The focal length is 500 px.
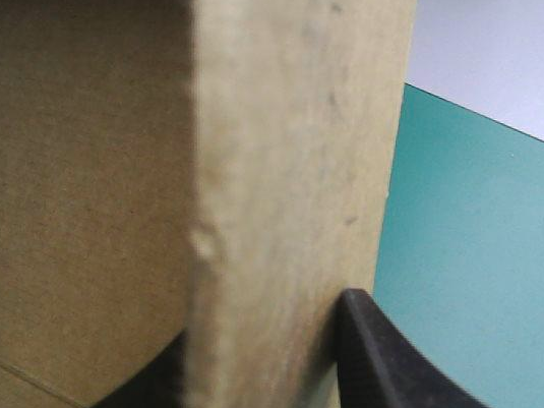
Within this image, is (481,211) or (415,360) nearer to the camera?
(415,360)

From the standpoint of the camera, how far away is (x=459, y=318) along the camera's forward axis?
0.452 m

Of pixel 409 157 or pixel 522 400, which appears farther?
pixel 409 157

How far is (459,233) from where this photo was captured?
496mm

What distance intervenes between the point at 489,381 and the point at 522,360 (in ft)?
0.111

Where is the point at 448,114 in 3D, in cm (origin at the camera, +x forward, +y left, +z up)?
(57.6, -20.5, 10.4)

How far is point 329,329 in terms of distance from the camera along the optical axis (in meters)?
0.116

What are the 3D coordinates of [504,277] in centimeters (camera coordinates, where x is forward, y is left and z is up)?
(46.6, -21.6, -6.8)

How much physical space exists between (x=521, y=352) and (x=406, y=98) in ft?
1.014

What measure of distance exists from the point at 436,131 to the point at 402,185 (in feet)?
0.277

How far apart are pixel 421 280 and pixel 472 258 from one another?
2.12 inches

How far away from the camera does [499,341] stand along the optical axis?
436 mm

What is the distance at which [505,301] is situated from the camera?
45.4 cm

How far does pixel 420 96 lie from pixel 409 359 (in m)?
0.554

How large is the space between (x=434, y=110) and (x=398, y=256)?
19.6 centimetres

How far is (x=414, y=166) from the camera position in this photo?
54.5 cm

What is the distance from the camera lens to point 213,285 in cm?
6.8

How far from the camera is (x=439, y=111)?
1.902ft

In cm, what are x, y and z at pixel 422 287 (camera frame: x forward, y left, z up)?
(47.2, -14.2, -7.8)

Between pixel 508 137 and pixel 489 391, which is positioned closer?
pixel 489 391

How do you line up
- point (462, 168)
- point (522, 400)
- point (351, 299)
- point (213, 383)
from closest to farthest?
point (213, 383) < point (351, 299) < point (522, 400) < point (462, 168)

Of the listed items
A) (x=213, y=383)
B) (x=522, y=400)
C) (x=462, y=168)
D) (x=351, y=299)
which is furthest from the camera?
(x=462, y=168)

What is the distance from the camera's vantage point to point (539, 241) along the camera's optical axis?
1.570 feet
